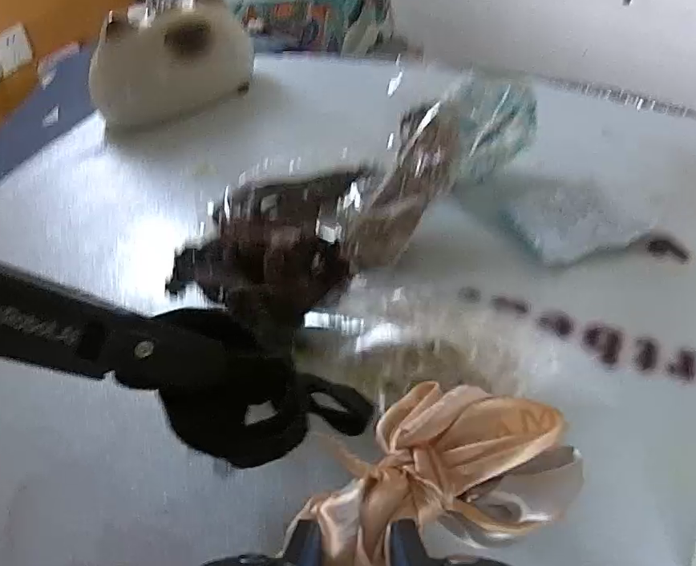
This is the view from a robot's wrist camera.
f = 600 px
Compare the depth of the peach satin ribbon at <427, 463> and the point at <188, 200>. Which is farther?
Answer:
My answer is the point at <188, 200>.
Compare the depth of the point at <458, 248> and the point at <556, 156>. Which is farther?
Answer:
My answer is the point at <556, 156>.
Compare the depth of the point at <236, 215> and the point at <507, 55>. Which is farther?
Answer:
My answer is the point at <507, 55>.
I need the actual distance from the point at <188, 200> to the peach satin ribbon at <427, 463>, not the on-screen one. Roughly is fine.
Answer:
Estimated: 34 centimeters.
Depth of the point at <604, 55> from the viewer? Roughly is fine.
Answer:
Maybe 119 centimeters.
